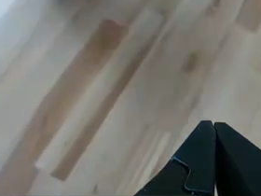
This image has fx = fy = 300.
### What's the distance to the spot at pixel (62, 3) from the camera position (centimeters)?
49.5

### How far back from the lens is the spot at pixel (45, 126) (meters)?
0.422

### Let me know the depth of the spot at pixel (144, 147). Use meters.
0.399

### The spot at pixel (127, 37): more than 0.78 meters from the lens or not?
No.

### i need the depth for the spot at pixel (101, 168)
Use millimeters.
395

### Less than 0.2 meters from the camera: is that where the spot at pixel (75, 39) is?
No.

